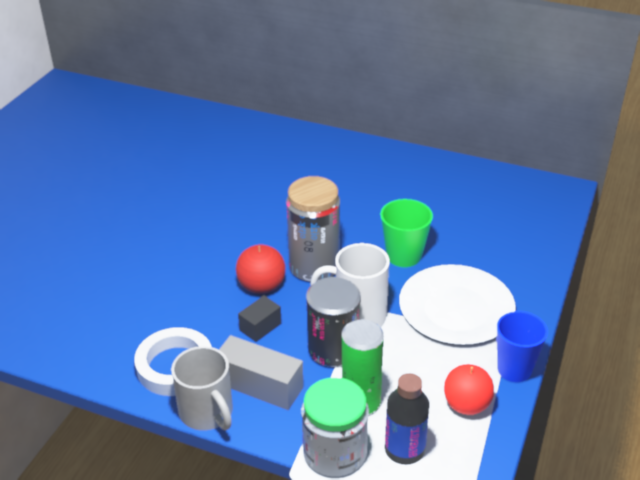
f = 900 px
### How far away does the point at (199, 354) sit from the point where this was shot? [metres] Just the number.
1.19

### How far away does the block at (263, 372) sit from the point where this was shot? [metres] Just the number.
1.19

### How far away does the point at (352, 463) sit from the point where this was shot? [metres] Just the number.
1.11

